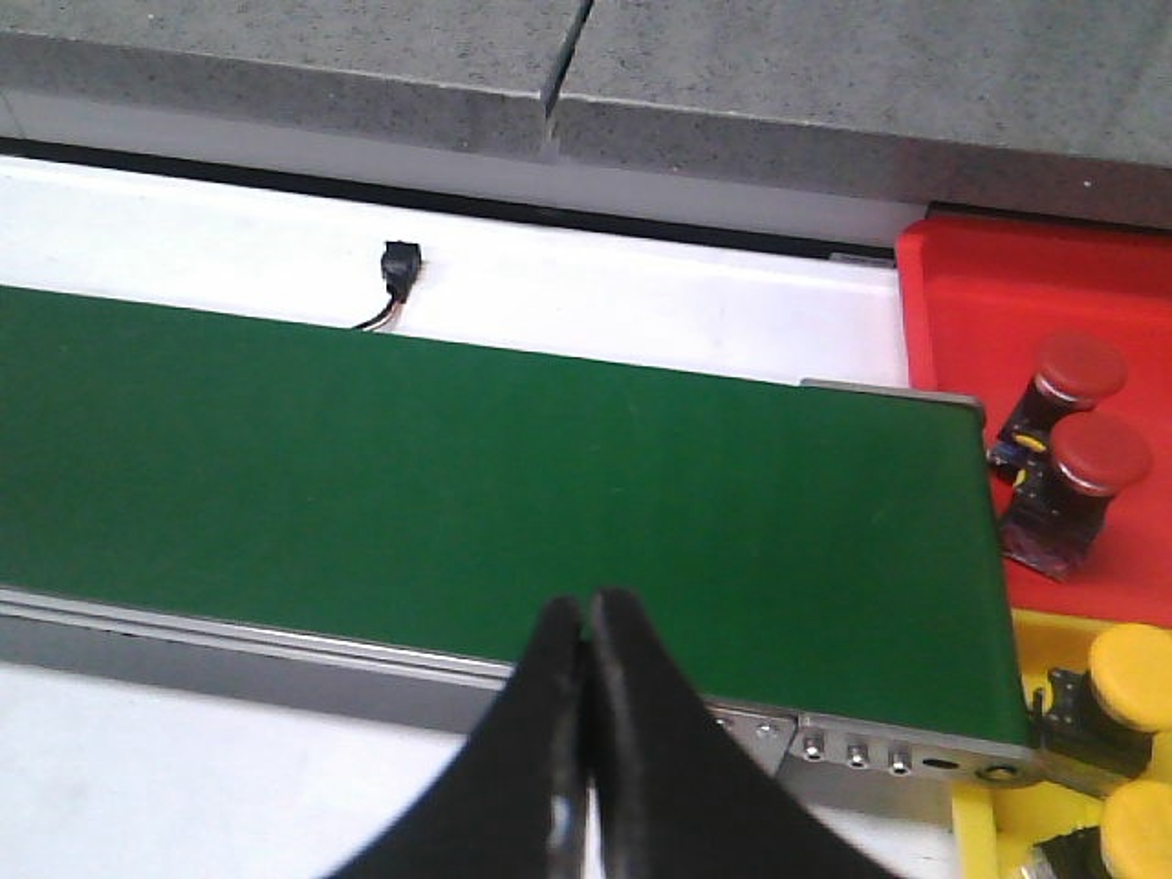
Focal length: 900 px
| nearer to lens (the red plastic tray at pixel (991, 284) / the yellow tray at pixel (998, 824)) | The yellow tray. |
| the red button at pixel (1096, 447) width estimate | 0.035 meters. |
